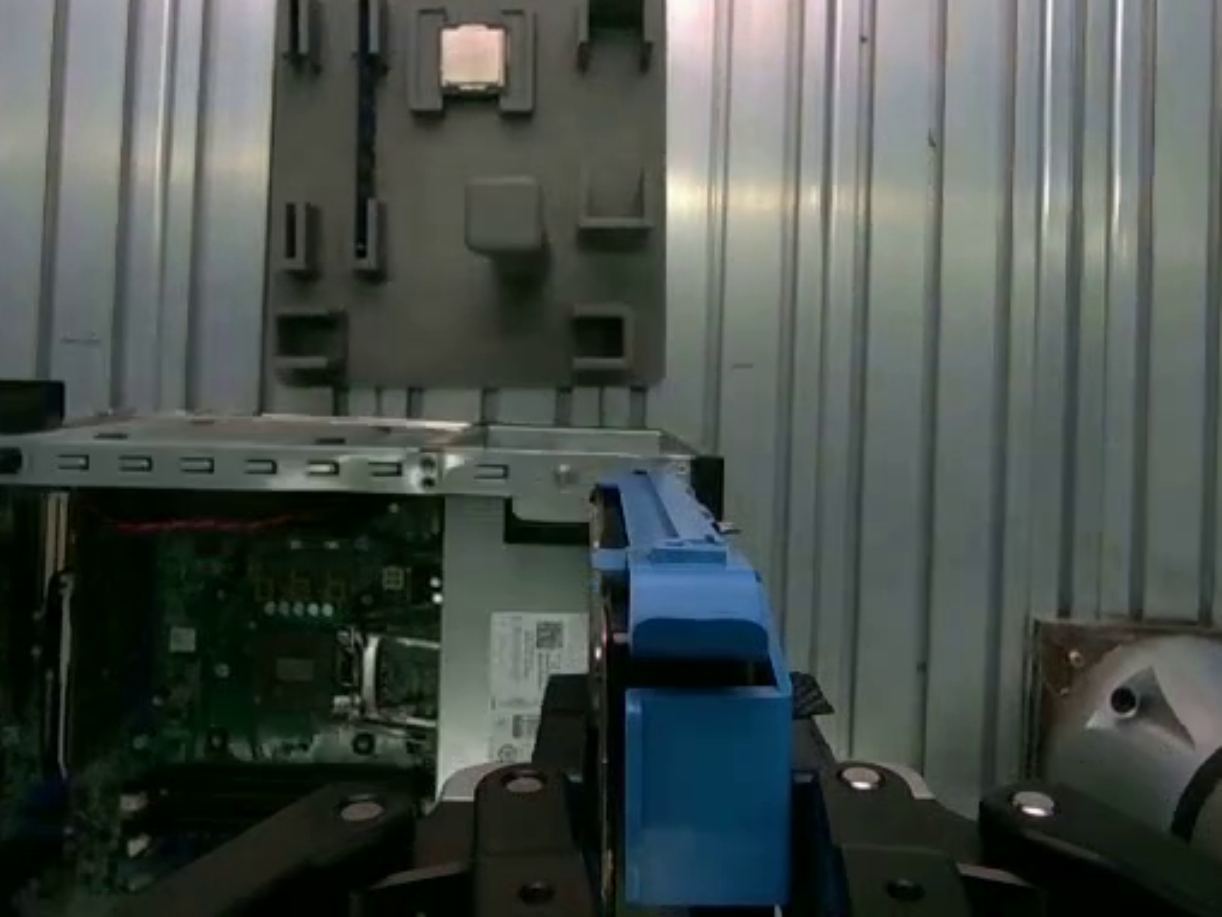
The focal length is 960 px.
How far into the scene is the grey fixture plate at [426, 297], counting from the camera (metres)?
Around 0.509 metres.

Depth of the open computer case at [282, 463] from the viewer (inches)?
Around 13.3 inches.

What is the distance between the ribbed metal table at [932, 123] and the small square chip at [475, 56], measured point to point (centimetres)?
Around 25.3 centimetres.

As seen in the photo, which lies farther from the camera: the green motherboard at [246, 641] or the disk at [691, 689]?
The green motherboard.

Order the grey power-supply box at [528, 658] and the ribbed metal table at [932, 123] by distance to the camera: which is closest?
The grey power-supply box.

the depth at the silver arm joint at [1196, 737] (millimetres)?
Around 441 millimetres.

